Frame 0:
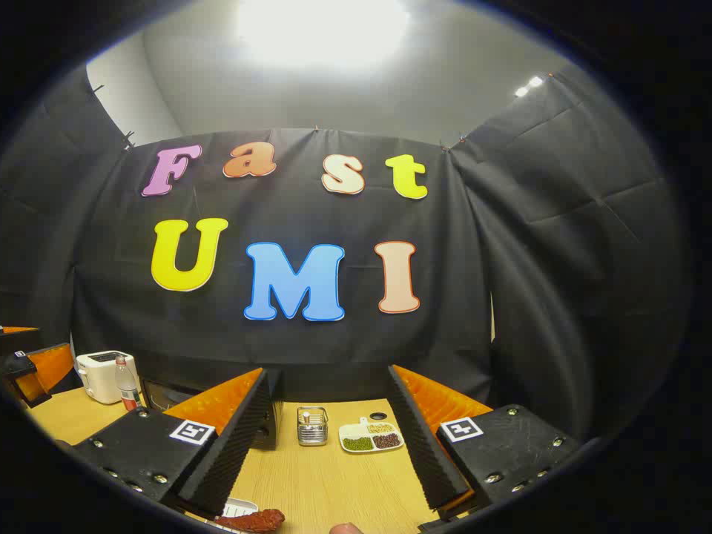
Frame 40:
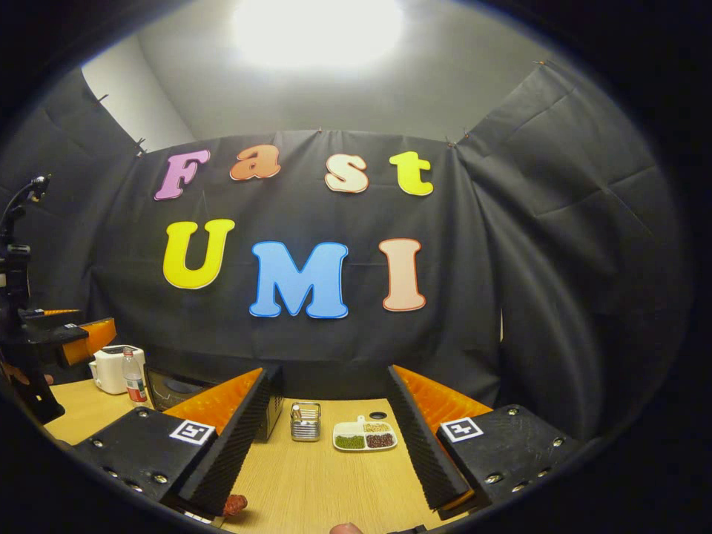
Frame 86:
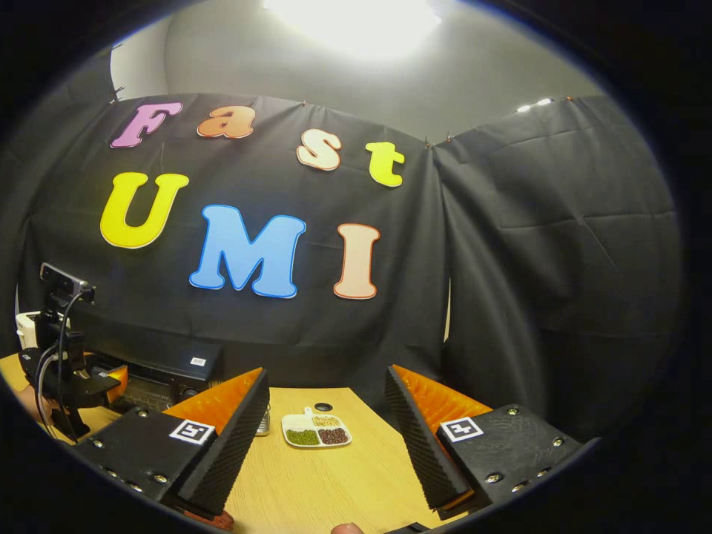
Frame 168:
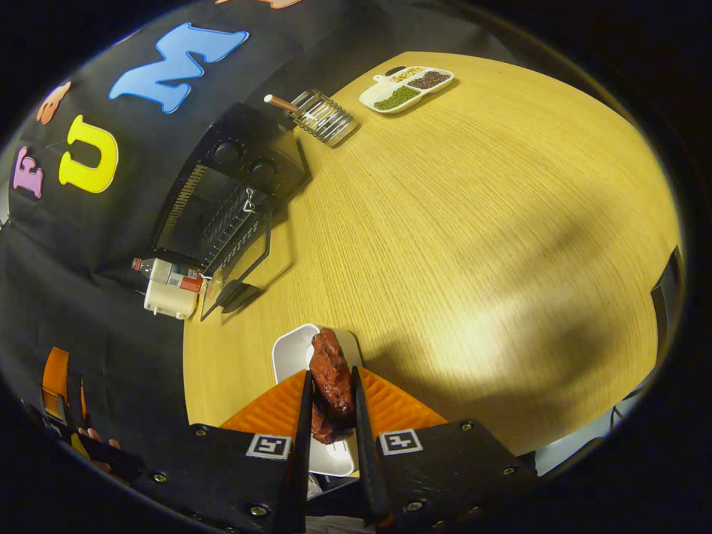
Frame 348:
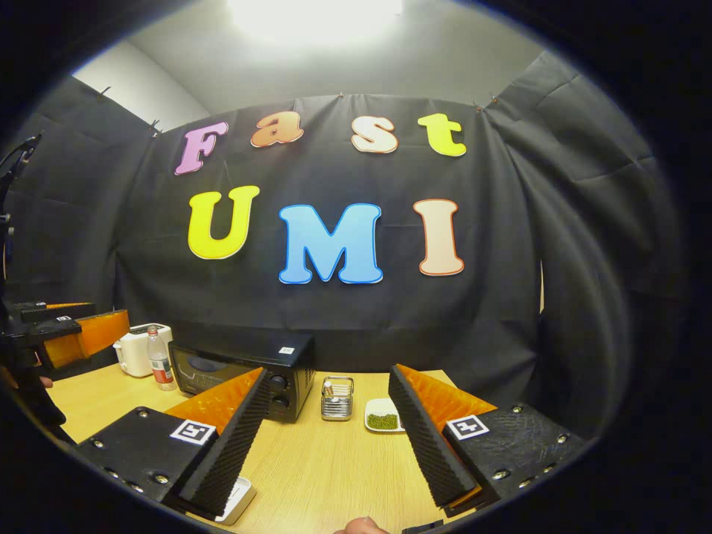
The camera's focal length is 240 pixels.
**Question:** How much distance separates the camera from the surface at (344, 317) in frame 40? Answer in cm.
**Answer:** 81.9

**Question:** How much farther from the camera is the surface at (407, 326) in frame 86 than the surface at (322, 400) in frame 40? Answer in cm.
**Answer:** 20.0

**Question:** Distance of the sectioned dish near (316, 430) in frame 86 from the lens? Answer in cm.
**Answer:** 42.5

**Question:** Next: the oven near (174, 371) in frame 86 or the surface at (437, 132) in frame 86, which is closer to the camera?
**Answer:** oven near (174, 371) in frame 86

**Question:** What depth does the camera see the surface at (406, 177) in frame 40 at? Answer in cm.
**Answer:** 104.9

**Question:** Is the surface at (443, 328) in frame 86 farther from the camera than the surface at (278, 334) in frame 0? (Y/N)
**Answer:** Y

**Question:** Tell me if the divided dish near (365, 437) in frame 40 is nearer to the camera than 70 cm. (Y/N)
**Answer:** Y

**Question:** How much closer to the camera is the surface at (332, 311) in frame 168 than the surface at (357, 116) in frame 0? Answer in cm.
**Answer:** 169.7

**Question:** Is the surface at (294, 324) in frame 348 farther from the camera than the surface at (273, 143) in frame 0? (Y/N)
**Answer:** N

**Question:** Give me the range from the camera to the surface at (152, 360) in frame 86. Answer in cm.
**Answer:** 29.5

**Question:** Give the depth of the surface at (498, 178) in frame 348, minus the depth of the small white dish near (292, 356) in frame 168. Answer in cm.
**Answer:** 60.9

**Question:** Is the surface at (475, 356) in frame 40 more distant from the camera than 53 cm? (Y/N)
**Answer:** Y

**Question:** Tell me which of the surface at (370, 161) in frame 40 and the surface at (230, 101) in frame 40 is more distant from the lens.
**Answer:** surface at (230, 101) in frame 40

